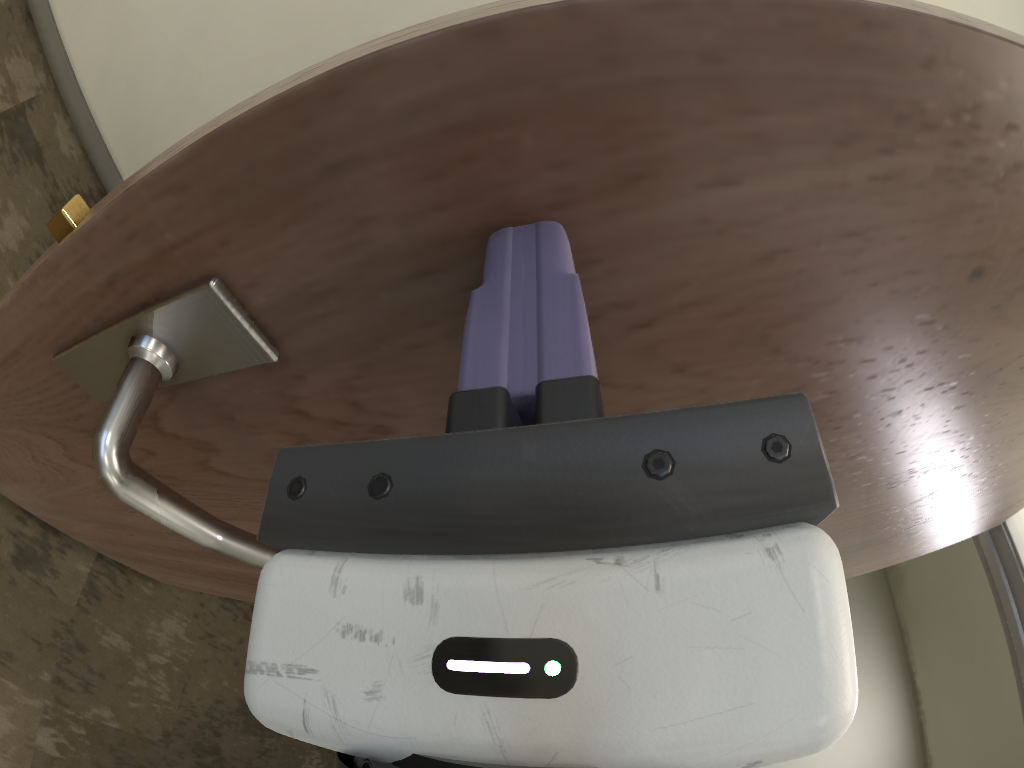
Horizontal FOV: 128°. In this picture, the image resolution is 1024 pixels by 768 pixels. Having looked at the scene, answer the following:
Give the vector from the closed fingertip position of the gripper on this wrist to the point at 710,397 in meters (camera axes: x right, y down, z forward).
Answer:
(0.073, 0.036, 0.046)

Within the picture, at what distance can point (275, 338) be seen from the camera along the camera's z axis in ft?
0.494

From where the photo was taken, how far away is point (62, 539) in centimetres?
65.4

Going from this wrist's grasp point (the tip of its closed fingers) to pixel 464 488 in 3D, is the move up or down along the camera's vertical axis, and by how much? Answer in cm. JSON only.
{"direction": "down", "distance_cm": 4.6}

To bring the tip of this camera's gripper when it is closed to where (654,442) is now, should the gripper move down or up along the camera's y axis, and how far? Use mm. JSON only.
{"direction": "down", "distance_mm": 39}

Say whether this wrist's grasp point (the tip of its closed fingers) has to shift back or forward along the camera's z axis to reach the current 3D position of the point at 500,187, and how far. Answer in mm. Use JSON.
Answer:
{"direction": "back", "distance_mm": 22}

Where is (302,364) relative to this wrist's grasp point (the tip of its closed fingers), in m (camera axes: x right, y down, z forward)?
(-0.087, 0.023, 0.035)

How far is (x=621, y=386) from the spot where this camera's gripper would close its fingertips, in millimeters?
62

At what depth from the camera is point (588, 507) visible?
6.1cm

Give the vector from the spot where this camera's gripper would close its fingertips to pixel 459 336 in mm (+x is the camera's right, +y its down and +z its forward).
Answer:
(-25, 15, 22)

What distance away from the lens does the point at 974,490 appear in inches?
11.95

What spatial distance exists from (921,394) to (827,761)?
1.916 metres

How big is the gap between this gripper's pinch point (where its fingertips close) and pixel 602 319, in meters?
0.027

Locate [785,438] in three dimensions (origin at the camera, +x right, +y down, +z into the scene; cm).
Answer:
(4.0, 0.8, 5.8)

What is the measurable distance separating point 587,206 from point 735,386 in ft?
0.334

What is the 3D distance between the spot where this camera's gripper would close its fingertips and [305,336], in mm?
84

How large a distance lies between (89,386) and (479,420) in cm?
23.6

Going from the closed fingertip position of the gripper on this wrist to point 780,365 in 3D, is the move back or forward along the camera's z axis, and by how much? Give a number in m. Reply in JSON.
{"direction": "forward", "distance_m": 0.029}

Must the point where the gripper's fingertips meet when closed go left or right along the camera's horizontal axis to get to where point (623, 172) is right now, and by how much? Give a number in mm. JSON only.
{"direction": "right", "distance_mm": 19}

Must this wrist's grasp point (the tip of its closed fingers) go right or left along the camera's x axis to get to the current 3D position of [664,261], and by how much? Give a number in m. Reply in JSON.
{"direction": "right", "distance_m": 0.036}
